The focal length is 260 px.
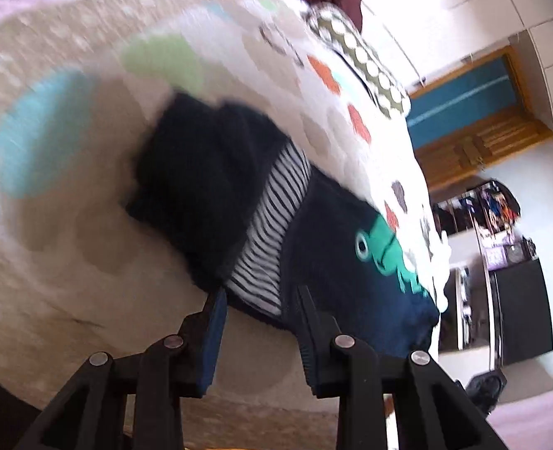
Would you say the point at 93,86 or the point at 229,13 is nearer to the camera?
the point at 93,86

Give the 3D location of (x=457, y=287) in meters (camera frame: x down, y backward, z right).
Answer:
(0.402, -1.341, 1.198)

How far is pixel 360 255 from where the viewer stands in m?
0.249

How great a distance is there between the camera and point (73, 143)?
106 millimetres

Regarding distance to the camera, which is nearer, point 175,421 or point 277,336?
point 175,421

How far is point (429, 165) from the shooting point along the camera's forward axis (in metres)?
2.510

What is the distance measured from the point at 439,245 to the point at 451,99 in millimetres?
2922

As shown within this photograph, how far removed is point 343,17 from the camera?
516 mm

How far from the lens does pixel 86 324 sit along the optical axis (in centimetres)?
10.0

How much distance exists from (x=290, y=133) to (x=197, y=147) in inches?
5.97

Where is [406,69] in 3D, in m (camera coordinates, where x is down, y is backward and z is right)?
(-1.284, -1.643, 1.112)

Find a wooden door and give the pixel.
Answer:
[485, 141]

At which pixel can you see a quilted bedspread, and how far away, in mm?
(55,237), 96 mm

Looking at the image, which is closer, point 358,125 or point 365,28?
point 358,125

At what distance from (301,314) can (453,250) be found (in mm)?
1909

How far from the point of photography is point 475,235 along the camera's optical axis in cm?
142.1

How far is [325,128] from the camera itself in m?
0.340

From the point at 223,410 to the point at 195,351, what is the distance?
0.375 ft

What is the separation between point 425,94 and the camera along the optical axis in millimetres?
2334
